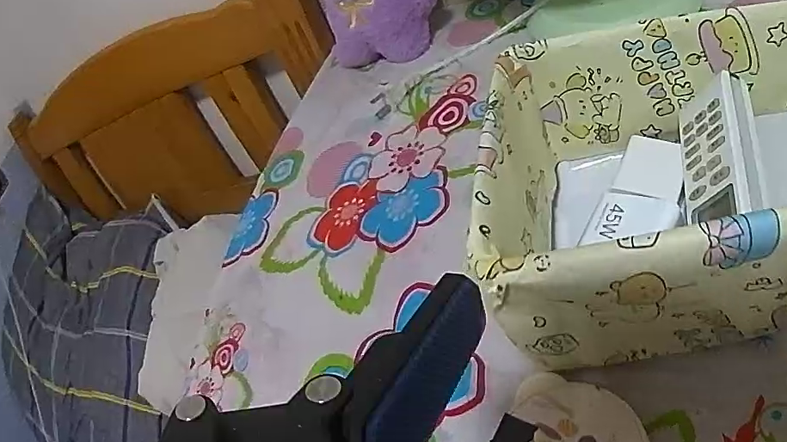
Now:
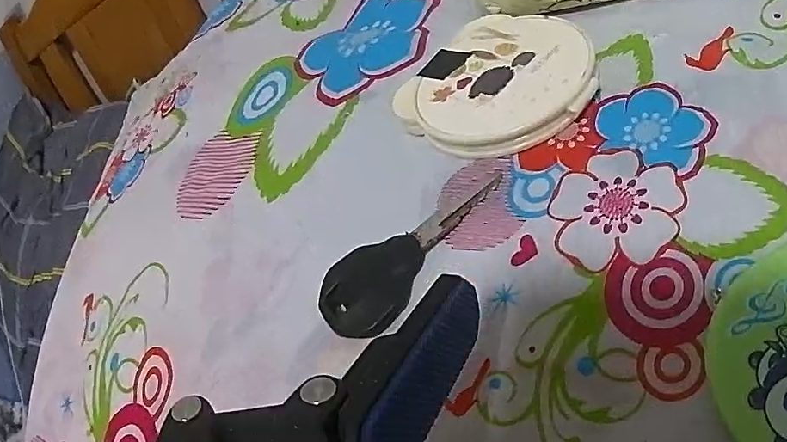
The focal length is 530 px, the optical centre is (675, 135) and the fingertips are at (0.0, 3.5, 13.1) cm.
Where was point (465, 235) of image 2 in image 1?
out of view
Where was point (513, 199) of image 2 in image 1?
out of view
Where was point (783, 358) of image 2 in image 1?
out of view
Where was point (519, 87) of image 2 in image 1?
out of view
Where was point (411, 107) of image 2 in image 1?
out of view
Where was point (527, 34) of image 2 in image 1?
[584, 411]
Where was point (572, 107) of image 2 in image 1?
out of view
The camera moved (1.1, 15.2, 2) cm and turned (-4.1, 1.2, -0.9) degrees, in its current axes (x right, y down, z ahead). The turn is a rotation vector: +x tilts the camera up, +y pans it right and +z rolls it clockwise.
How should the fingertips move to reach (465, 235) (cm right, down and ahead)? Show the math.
Same point in image 1: out of view, so can't triangulate
Depth by eye ≈ 15.1 cm
Right of the camera ≈ -6.4 cm
Down from the camera ≈ 3.1 cm
Offset = (right, down, depth) - fingertips = (-6.4, 3.1, 15.1) - (0.0, 3.5, 13.1) = (-6.4, -0.4, 2.0) cm
If I closed now, would that point be between the fingertips? no
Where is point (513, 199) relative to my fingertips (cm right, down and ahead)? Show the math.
Same point in image 1: out of view, so can't triangulate
Depth by eye ≈ 16.0 cm
Right of the camera ≈ -5.1 cm
Down from the camera ≈ 2.0 cm
Offset = (right, down, depth) - fingertips = (-5.1, 2.0, 16.0) - (0.0, 3.5, 13.1) = (-5.1, -1.5, 2.9) cm
If I closed now, would that point be between the fingertips? no
